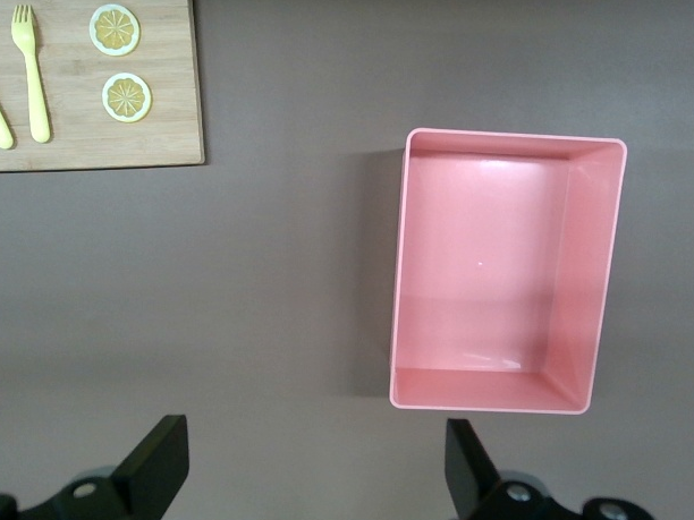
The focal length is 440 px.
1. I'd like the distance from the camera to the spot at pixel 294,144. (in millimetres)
566
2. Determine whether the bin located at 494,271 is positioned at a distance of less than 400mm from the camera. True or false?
false
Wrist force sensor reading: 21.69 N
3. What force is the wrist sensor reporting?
21.69 N
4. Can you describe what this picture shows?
A pink rectangular container sits on a grey surface, with a light wooden board holding a yellow fork and two lemon slices at the top left, and black gripper fingers along the bottom edge.
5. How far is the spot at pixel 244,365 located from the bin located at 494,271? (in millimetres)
368
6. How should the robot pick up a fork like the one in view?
Grip it gently around the middle of the handle and lift it straight up.
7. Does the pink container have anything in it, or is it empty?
It's empty.
